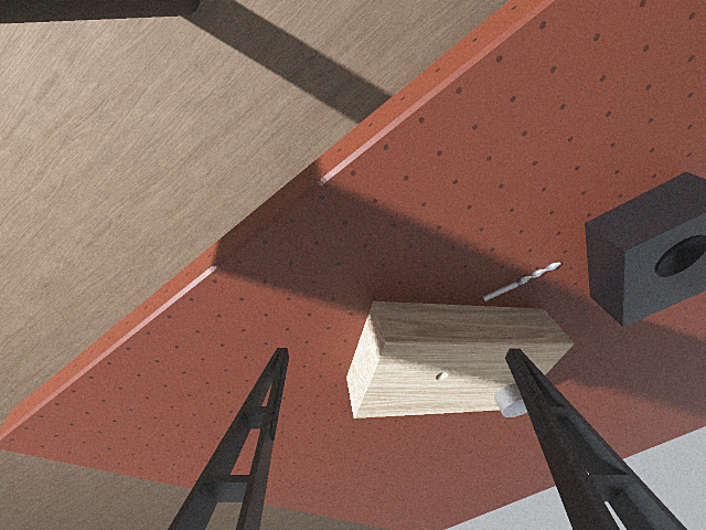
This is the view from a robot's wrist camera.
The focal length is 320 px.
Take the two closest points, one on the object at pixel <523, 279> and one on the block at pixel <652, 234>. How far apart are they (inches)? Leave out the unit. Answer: 0.8
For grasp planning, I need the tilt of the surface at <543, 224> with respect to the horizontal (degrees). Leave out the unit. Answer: 0
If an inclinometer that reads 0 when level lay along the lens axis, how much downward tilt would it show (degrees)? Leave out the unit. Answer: 51
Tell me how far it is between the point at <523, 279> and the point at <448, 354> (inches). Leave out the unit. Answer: 2.9
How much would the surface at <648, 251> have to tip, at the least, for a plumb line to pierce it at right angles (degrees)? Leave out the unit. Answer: 0
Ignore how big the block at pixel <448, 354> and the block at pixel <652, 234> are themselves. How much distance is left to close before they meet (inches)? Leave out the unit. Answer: 1.3
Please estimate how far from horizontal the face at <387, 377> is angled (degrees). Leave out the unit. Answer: 0
